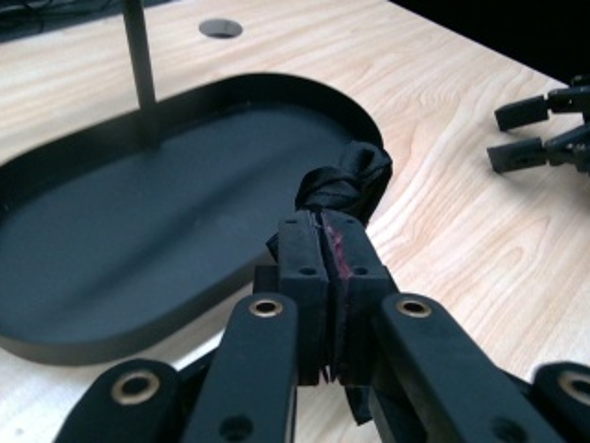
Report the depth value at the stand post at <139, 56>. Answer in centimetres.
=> 24.3
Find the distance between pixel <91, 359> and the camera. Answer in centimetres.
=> 19.5
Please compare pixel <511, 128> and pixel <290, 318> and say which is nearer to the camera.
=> pixel <290, 318>
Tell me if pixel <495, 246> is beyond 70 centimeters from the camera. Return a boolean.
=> false
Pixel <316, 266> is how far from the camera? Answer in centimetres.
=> 8.5
